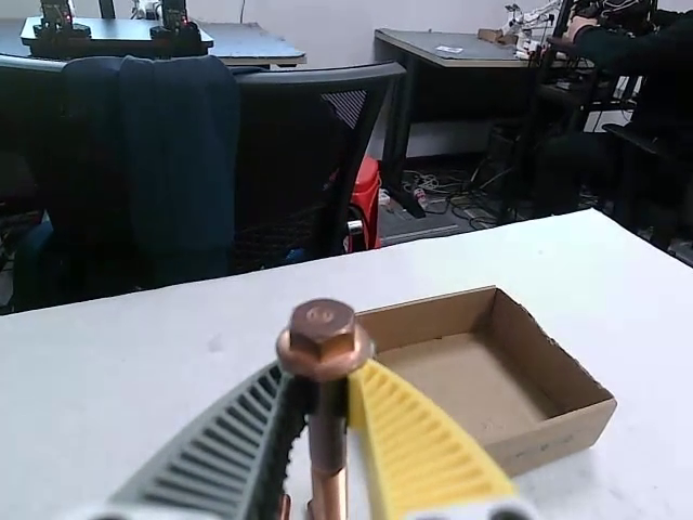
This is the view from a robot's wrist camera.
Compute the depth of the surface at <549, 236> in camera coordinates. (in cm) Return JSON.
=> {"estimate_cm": 65.0}
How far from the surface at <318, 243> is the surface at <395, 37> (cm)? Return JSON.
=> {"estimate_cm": 157.7}
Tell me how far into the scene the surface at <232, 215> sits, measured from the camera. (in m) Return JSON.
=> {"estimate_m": 0.545}
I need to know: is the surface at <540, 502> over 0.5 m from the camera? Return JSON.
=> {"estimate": false}
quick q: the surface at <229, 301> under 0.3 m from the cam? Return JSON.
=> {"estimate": false}
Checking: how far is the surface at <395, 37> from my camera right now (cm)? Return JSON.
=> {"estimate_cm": 211.5}
